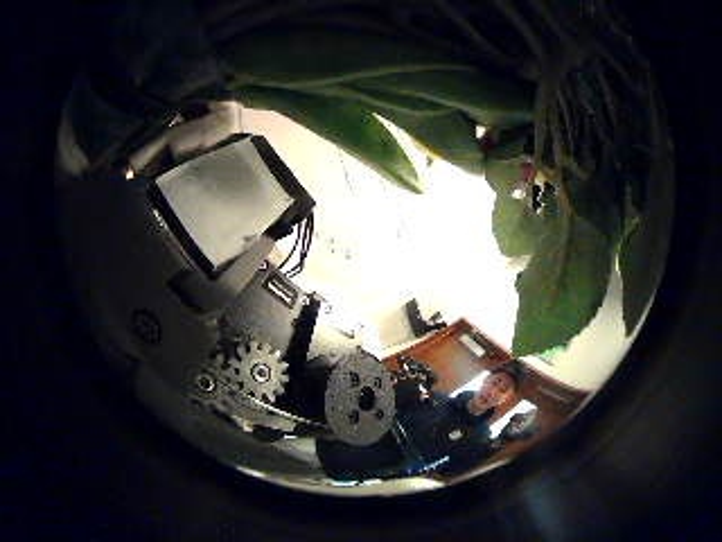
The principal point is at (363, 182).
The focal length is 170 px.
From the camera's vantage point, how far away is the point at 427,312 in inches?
41.70

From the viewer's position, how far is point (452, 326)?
3.205 feet

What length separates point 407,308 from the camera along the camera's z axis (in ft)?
3.452

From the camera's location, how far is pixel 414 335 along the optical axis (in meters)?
1.018
